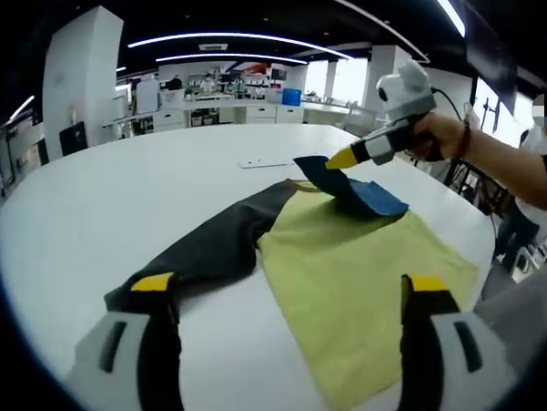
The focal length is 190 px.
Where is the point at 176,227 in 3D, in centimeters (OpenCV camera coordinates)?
(-17.1, 3.9, 30.5)

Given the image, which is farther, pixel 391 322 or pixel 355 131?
pixel 355 131

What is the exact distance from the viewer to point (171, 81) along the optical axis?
4.332 meters

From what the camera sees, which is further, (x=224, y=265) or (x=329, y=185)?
(x=329, y=185)

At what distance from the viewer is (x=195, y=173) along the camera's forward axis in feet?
1.562

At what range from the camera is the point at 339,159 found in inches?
9.47

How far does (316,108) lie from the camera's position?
8.452 ft

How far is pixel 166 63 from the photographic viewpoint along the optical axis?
425.9 centimetres

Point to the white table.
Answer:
[98, 191]

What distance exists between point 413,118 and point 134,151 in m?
0.901

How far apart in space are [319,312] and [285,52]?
24.074ft

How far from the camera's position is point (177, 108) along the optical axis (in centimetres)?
187.3

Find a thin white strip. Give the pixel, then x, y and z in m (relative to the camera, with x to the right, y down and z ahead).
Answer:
(267, 163), at (-0.019, -0.121, 0.548)

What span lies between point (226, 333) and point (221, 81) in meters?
6.468

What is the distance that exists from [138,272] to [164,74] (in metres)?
6.995

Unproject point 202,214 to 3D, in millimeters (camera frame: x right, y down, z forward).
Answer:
(-131, 17, 339)

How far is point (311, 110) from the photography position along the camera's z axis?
8.274 feet

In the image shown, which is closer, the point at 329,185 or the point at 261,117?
the point at 329,185

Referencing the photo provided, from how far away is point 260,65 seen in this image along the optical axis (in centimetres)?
519.8
